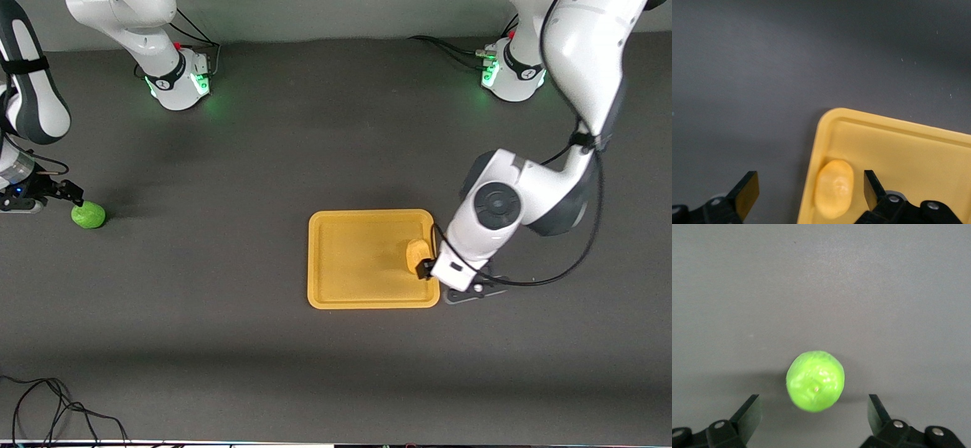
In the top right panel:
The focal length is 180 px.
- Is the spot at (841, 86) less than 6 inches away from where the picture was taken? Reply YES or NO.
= NO
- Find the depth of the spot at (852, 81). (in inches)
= 12.0
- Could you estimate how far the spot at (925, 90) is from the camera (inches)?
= 12.1
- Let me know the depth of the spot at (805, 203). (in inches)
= 11.7
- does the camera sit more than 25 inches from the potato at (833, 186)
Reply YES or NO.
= NO
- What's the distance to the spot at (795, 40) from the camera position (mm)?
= 298
